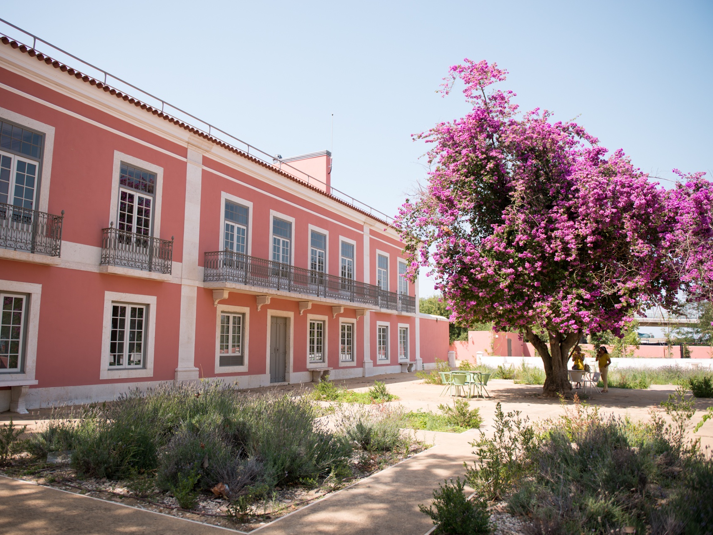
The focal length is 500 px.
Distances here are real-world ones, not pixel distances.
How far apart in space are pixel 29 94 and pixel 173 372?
750 centimetres

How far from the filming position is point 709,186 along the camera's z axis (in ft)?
36.5

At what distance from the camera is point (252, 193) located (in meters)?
16.9

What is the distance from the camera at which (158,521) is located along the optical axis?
4.04 meters

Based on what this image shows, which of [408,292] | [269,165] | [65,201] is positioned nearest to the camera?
[65,201]

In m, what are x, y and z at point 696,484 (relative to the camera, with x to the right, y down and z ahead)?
(2.82, 1.80, 4.22)

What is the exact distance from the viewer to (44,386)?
10397mm

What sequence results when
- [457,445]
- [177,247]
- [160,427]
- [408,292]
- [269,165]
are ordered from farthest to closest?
[408,292]
[269,165]
[177,247]
[457,445]
[160,427]

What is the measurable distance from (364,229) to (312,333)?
693cm

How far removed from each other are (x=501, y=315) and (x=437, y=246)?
99.5 inches

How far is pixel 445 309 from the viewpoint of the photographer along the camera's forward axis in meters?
15.4

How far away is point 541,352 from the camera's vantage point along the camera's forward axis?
49.7 feet

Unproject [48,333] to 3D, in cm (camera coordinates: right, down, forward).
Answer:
(-669, 144, 1055)

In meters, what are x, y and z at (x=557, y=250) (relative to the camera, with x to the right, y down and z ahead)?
(4.76, -0.40, 11.93)

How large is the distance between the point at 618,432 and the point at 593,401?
8427mm

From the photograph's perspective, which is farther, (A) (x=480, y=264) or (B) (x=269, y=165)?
(B) (x=269, y=165)

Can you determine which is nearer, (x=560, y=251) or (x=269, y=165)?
(x=560, y=251)

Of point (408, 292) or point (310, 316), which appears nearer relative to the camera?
point (310, 316)

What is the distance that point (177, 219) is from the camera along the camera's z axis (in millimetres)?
13932

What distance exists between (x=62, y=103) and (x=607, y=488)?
41.7 feet

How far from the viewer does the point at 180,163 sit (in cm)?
1425

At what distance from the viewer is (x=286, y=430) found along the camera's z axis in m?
5.67

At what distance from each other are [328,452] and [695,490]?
11.6 feet
